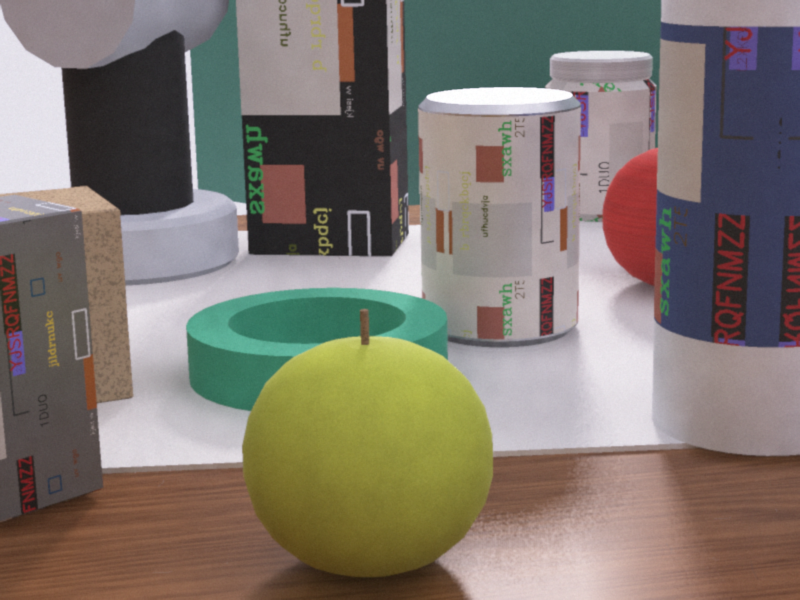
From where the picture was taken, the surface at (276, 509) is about 40 centimetres away.
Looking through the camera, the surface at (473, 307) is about 64 centimetres away.
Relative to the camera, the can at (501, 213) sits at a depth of 62 centimetres.
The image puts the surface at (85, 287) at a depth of 47 centimetres.
